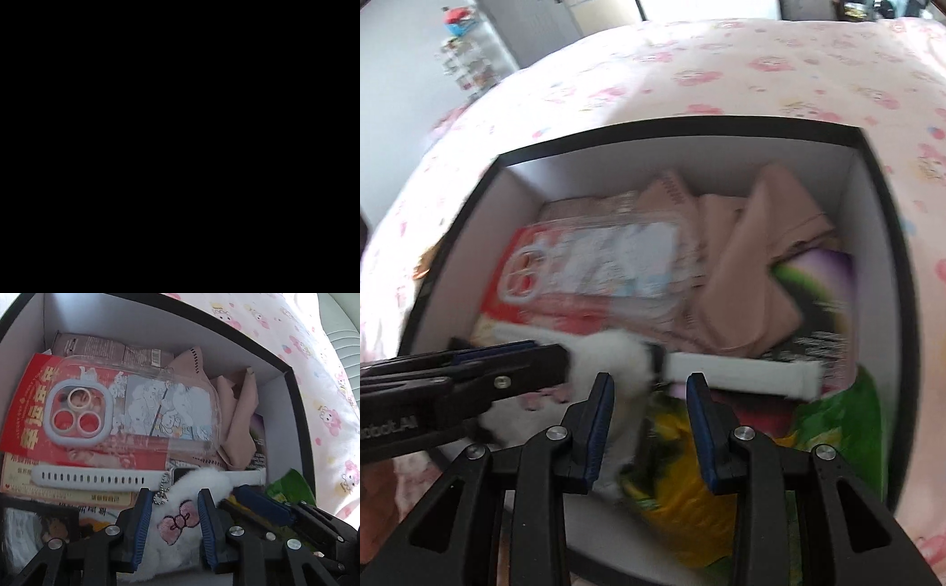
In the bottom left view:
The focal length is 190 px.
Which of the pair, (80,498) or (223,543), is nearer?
(223,543)

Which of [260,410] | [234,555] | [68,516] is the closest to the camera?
[234,555]

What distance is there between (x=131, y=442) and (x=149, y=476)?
3.1 cm

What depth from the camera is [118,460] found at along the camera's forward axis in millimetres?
147

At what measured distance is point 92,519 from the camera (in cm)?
12.8

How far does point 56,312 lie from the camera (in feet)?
0.391

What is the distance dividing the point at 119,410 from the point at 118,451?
0.033 meters

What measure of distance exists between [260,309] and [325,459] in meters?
0.494

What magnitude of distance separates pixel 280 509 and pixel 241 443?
8.5 centimetres

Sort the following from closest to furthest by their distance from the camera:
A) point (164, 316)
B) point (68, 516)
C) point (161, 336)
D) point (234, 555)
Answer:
1. point (234, 555)
2. point (68, 516)
3. point (164, 316)
4. point (161, 336)

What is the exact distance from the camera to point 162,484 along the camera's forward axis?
0.159 metres

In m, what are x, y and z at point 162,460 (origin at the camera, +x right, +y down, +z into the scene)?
(-0.015, 0.018, 0.164)

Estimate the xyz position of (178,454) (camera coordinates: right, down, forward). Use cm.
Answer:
(-0.2, 1.4, 17.3)

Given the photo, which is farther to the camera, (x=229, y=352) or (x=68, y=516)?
(x=229, y=352)

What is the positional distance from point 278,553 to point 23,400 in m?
0.193

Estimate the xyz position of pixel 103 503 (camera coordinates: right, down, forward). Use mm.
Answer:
(-58, 49, 136)

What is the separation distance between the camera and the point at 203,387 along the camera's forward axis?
0.192m

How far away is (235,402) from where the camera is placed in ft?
0.683

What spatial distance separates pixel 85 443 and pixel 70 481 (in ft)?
0.104

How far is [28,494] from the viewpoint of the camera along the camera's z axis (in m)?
0.108

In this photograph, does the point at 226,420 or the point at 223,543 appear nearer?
the point at 223,543

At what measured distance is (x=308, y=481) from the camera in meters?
0.188

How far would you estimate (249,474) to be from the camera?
201 mm
